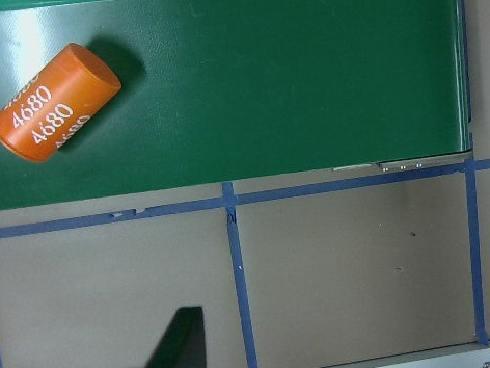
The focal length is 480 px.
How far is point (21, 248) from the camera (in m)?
0.450
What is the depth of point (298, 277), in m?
0.477
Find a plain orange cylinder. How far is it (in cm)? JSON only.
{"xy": [76, 83], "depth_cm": 34.1}
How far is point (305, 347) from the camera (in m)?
0.490
